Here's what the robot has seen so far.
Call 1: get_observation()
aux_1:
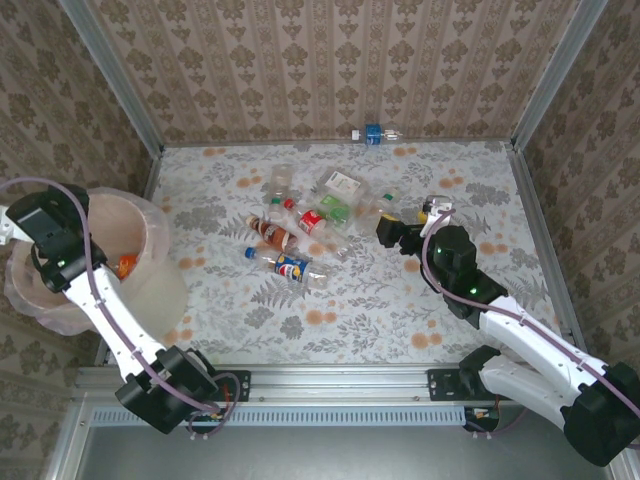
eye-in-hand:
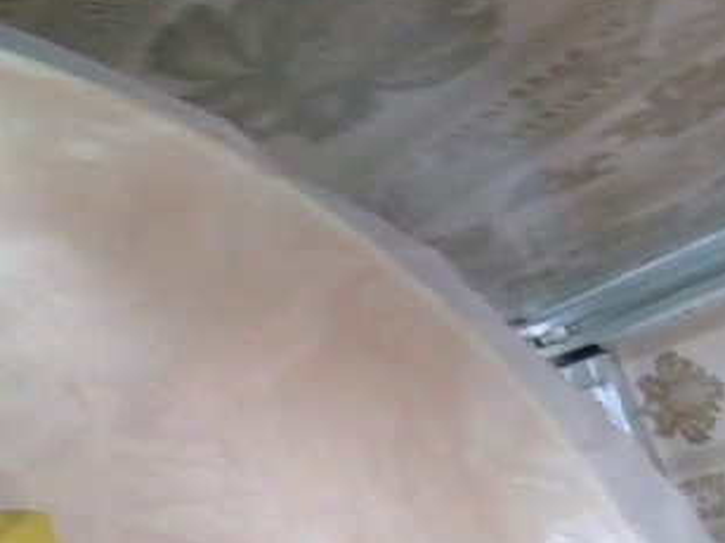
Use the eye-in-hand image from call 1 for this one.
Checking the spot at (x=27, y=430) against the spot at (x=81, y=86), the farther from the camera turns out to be the spot at (x=27, y=430).
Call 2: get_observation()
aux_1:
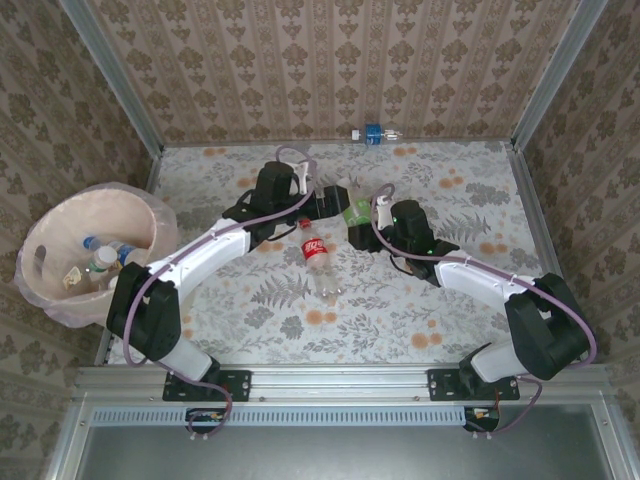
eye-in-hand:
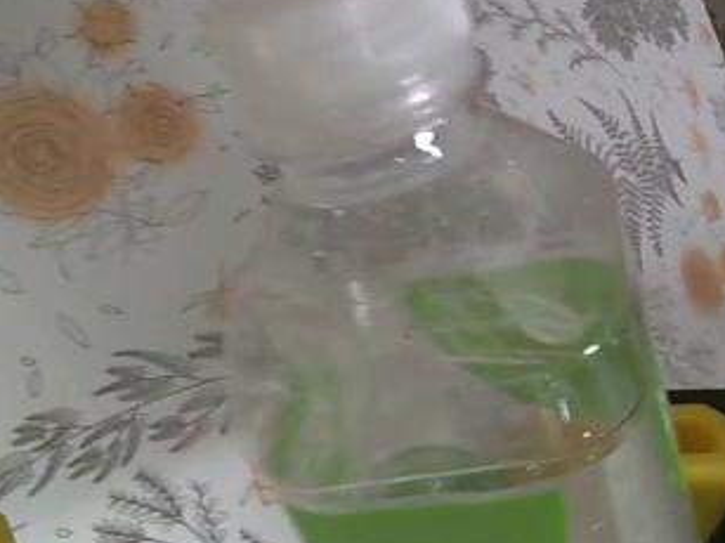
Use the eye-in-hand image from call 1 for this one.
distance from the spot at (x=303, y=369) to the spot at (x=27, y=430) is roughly 2.6 inches
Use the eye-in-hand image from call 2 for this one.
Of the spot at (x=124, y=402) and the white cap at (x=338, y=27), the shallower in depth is the white cap at (x=338, y=27).
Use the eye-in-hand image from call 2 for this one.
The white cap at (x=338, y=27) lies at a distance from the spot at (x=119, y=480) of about 8.8 inches.
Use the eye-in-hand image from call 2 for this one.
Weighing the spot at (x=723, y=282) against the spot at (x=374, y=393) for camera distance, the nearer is the spot at (x=374, y=393).
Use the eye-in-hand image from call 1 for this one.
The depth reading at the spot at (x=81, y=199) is 4.9 inches.
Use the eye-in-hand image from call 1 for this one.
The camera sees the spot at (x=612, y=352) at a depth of 26.5 inches.
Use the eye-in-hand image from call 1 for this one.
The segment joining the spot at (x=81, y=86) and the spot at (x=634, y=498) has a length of 3.9 inches.
